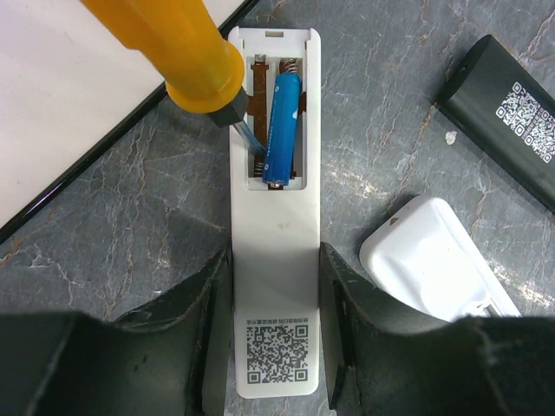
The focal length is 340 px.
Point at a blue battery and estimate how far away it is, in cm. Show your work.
Location: (282, 132)
Endpoints: (275, 186), (289, 73)
Size in the image = √((289 − 275)² + (186 − 73)²) = 114 px
Physical size ≈ 4.2 cm
Depth = focal length × physical size / size in the image = 340 × 4.2 / 114 = 12.5 cm
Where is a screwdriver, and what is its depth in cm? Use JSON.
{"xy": [214, 88], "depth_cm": 7.7}
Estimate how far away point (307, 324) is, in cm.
13.8
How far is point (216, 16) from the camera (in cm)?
13.7
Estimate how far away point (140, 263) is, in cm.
14.5
